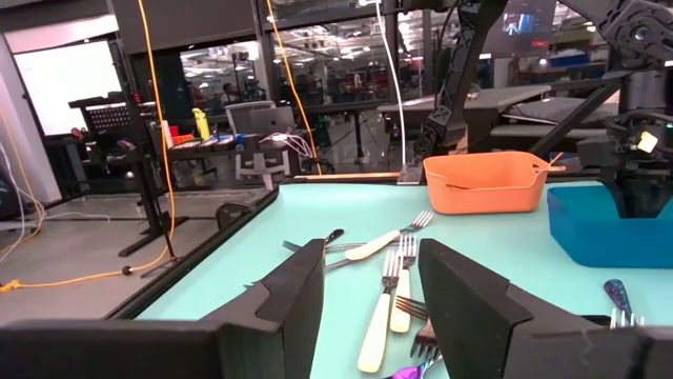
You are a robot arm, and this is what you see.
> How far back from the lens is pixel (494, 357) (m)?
0.064 m
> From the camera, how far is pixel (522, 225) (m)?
0.535 m
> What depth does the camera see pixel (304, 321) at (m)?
0.074 m
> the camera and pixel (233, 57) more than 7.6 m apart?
No
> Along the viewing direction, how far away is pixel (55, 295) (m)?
2.126 m
